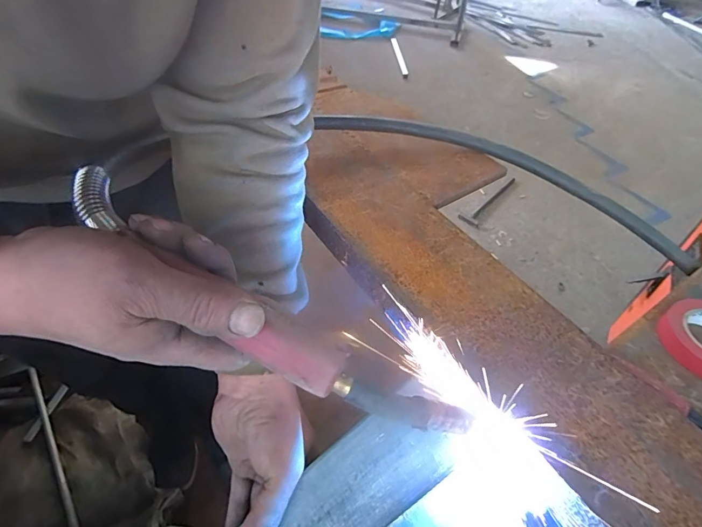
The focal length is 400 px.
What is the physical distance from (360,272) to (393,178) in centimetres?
12.2

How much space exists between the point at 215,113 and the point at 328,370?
0.700 feet

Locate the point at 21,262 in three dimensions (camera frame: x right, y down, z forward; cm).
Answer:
(-14.5, 0.0, 18.3)

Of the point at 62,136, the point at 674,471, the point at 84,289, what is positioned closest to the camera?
the point at 84,289

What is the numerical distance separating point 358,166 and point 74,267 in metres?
0.315

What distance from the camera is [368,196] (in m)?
0.410

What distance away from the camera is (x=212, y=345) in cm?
23.0

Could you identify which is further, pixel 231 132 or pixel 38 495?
pixel 38 495

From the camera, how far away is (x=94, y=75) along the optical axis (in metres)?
0.235

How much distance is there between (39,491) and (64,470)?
0.054 metres

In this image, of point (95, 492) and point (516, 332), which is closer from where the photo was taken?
point (516, 332)

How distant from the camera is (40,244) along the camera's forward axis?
0.606ft

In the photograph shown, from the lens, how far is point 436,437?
0.288 meters

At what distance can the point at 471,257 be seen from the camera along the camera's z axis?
352 mm

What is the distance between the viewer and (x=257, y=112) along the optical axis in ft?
0.997

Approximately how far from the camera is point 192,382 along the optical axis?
86.8 cm

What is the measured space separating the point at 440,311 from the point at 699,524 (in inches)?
7.55

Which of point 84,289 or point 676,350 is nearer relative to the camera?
point 84,289

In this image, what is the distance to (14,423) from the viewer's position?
3.295 ft

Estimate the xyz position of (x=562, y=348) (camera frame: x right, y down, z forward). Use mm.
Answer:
(158, 63, 293)

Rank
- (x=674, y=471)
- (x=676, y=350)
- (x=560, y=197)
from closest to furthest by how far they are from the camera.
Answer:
1. (x=674, y=471)
2. (x=676, y=350)
3. (x=560, y=197)

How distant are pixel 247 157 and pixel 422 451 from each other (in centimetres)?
25.5

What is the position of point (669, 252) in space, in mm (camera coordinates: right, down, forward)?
(351, -12, 428)
